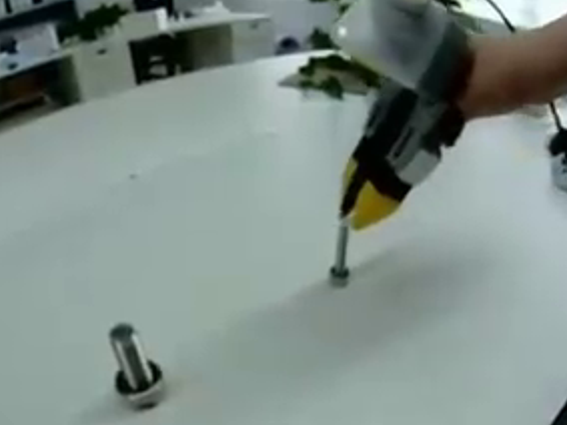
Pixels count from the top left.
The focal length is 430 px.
How far from the camera would you say the white round table at (119, 207) is?
=> The white round table at (119, 207) sits about 52.2 cm away.
The potted plant at (335, 75) vs the point at (155, 45): is the first one nearer the camera?
=> yep
For my depth test, please say which of the point at (45, 213) and the point at (191, 155) is the farther object.
=> The point at (191, 155), by depth.
